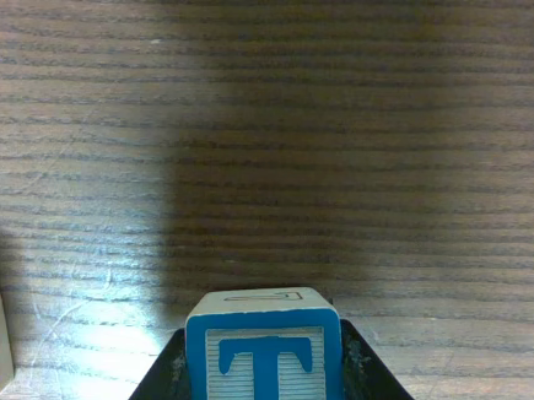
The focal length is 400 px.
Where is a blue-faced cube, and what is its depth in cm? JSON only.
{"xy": [264, 344], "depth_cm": 7.6}
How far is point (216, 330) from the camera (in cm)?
7.6
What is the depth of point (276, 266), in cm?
10.7
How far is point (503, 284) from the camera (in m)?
0.110
